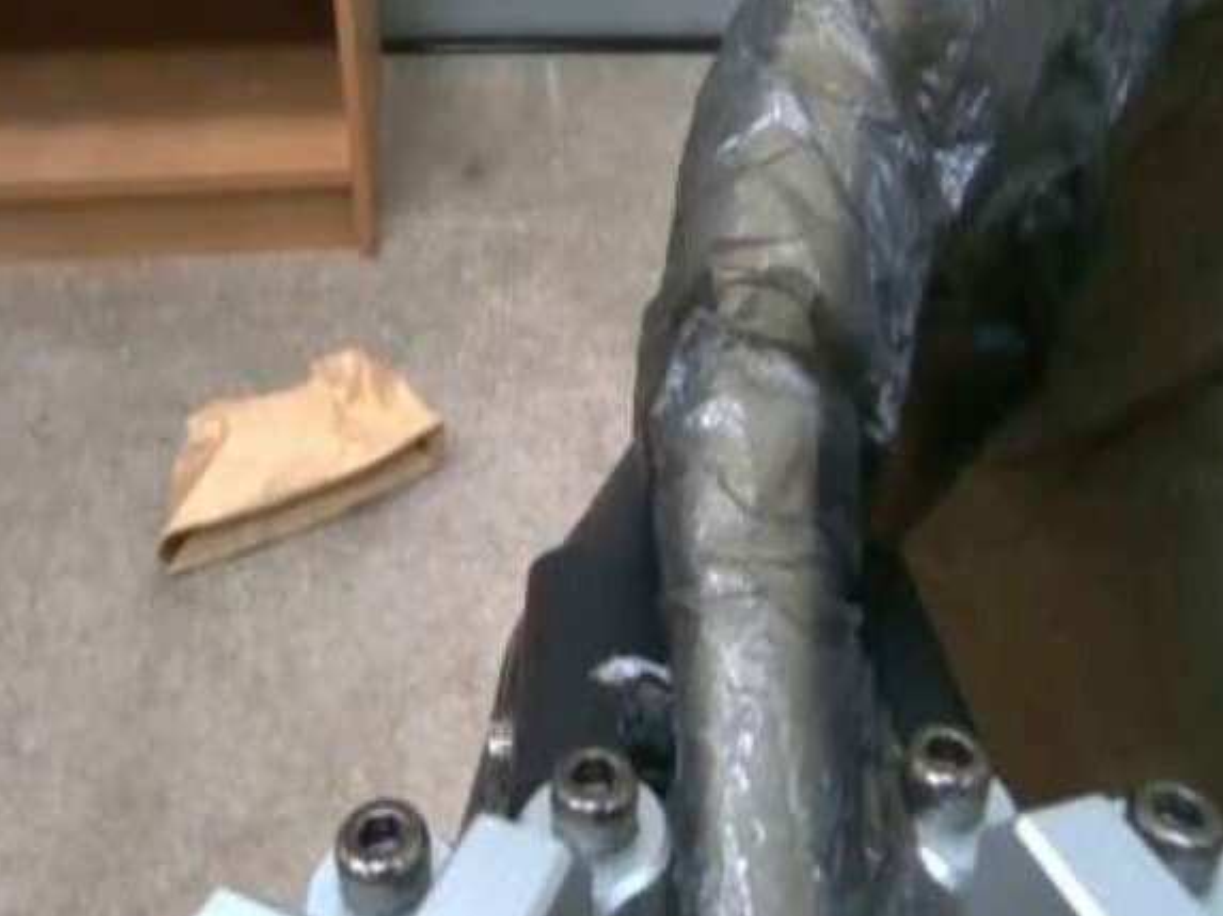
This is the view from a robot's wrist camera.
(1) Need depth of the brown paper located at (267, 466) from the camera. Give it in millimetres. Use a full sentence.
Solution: From where the picture was taken, the brown paper located at (267, 466) is about 705 millimetres away.
